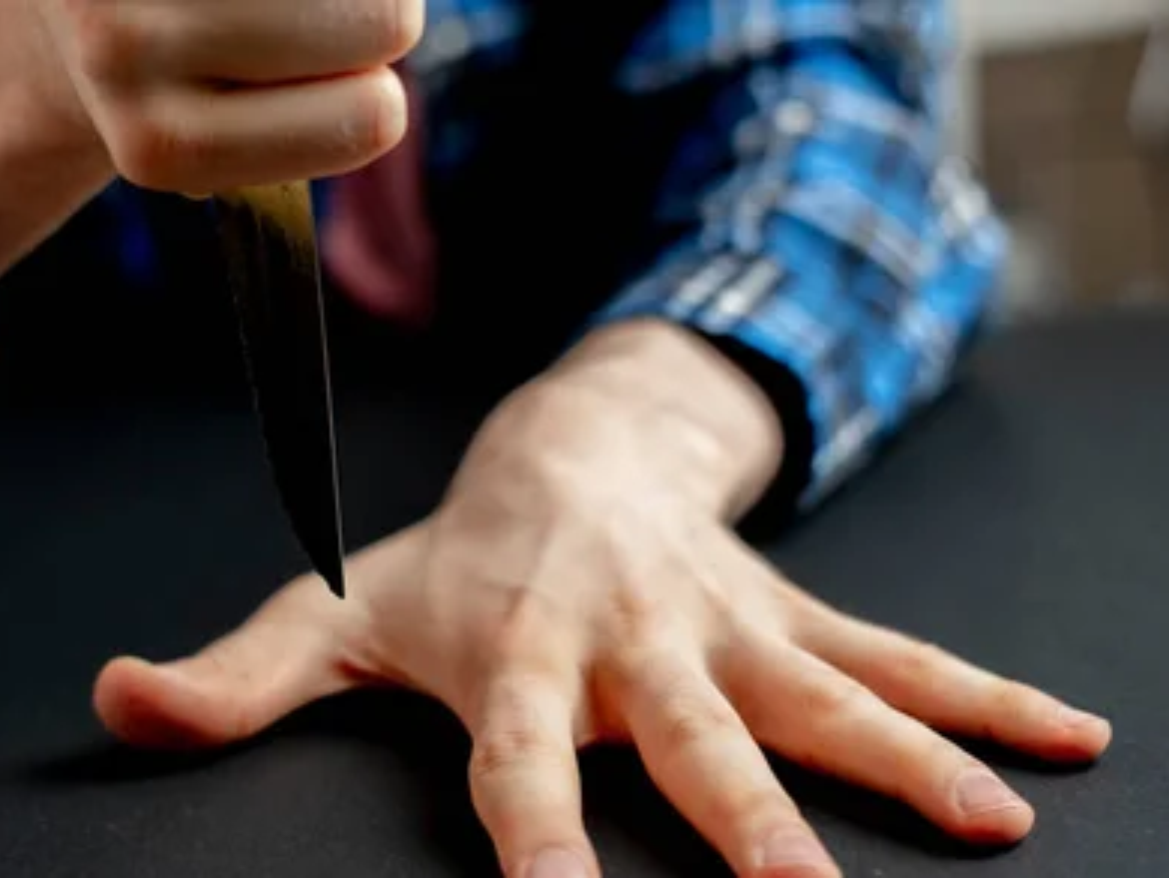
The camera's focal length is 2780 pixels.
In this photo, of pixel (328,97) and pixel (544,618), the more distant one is pixel (544,618).
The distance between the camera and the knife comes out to seventy-one centimetres.
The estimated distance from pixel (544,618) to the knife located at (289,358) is sixteen centimetres.
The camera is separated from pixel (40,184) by eighty-one centimetres.
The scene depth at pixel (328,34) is sixty-seven centimetres.
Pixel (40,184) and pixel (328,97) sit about sixteen centimetres from each other.
